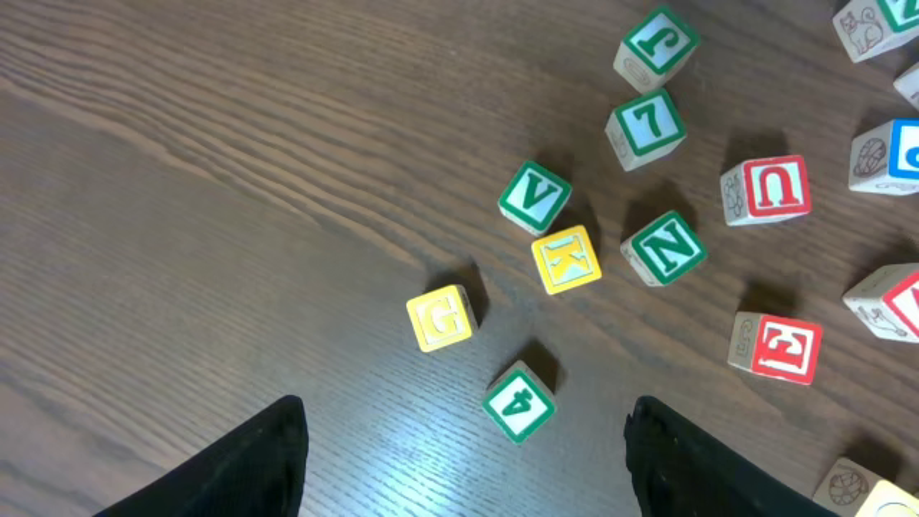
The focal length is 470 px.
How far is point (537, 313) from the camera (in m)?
0.279
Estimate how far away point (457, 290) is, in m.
0.256
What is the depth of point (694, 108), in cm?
27.4
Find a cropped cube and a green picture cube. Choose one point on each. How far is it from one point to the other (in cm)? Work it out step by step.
Cropped cube: at (658, 45), depth ≈ 25.0 cm
Green picture cube: at (537, 193), depth ≈ 25.3 cm
Difference across the image ≈ 10.3 cm
Depth difference = 25.3 − 25.0 = 0.3 cm
Straight-line distance = √(difference across the image² + depth difference²) = √(10.3² + 0.3²) = 10.3 cm
